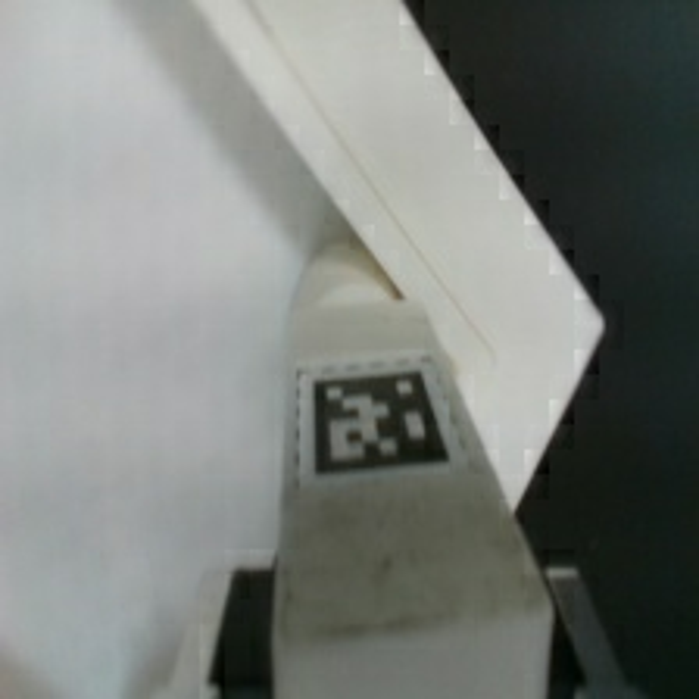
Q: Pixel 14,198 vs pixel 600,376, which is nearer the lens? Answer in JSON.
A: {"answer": "pixel 14,198"}
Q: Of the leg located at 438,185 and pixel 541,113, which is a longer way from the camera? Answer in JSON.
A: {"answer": "pixel 541,113"}
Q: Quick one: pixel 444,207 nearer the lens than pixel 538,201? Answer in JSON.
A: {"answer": true}
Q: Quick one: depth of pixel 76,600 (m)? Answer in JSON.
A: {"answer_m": 0.153}
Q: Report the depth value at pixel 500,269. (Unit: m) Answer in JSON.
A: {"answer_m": 0.117}
